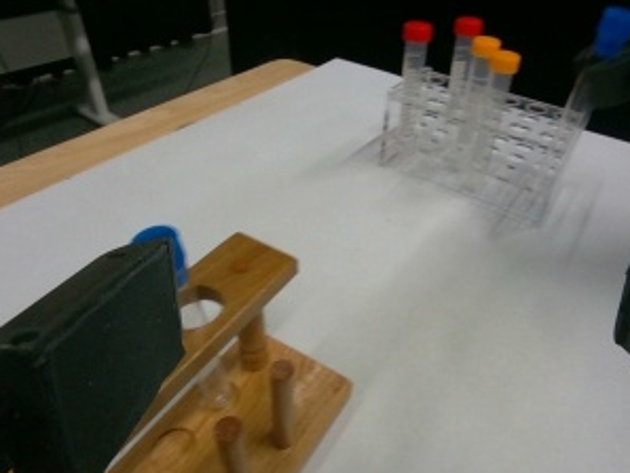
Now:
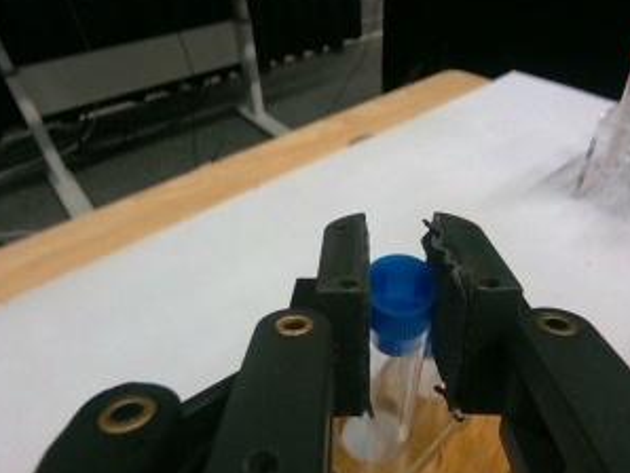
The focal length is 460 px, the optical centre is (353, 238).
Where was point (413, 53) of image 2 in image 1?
[260, 46]
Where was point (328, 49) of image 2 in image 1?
[177, 44]
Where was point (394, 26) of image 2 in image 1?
[237, 20]
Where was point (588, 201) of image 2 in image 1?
[392, 168]
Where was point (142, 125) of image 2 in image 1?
out of view
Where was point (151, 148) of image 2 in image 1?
out of view
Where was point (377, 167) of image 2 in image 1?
[198, 151]
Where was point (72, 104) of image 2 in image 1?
out of view
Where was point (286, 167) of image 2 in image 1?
[105, 158]
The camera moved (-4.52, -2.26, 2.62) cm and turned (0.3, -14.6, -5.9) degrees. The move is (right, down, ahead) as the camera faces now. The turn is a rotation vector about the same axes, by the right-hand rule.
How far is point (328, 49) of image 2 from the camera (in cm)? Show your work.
In image 1: (177, 44)
Lens distortion: small
With the camera's turn undone = (177, 44) rotated by (-0.3, 14.6, 5.9) degrees = (321, 47)
Shift in x = 321 - 328 = -7 px, too small to triangulate
Depth by eye ≈ 246.6 cm
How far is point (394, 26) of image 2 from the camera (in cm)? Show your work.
In image 1: (237, 20)
Lens distortion: small
With the camera's turn undone = (237, 20) rotated by (-0.3, 14.6, 5.9) degrees = (379, 24)
Shift in x = 379 - 394 = -15 px
Pixels from centre = 379 - 353 = 26 px
Depth = (focal length * move right - pixels from centre * move ahead) / shift = (460 * (-4.52) - 26 * 2.62) / (-15) = (-2079.2 - 68.12) / (-15) = -2147.32 / (-15) = 143.2 cm
